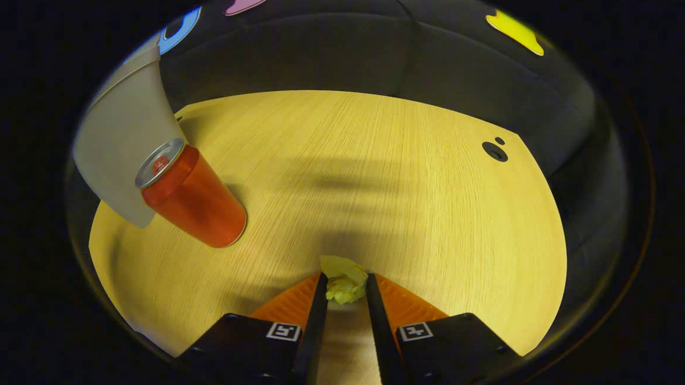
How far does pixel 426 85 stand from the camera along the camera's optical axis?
1.054 ft

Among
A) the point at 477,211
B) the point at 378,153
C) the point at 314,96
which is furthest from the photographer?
the point at 314,96

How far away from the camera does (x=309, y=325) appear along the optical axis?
7.0cm

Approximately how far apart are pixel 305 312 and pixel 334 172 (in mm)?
178

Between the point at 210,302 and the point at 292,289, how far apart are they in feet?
0.377

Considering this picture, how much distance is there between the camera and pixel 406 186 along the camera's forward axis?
0.214 metres

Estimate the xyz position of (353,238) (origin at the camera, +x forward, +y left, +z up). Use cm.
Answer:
(17.6, -1.1, -5.0)

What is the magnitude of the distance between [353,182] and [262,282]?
0.518ft

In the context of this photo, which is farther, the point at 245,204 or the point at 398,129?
the point at 398,129

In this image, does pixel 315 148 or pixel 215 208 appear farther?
pixel 315 148

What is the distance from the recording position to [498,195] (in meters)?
0.208

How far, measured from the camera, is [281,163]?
0.783 feet

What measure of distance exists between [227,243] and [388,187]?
0.192 meters

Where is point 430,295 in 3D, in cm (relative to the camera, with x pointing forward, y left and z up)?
(13.7, -8.4, -10.9)

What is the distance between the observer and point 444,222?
0.185 m

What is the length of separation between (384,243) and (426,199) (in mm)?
80

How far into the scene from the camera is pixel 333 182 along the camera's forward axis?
218 millimetres

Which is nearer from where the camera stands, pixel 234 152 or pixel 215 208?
pixel 215 208

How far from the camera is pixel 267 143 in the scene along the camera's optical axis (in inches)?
10.53

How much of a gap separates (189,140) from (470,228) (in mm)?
545

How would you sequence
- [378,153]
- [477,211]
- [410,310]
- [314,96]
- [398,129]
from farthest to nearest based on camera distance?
[314,96]
[398,129]
[378,153]
[477,211]
[410,310]

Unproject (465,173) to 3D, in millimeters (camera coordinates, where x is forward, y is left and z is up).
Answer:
(231, -180, 33)

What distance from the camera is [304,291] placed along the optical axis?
11.1 cm
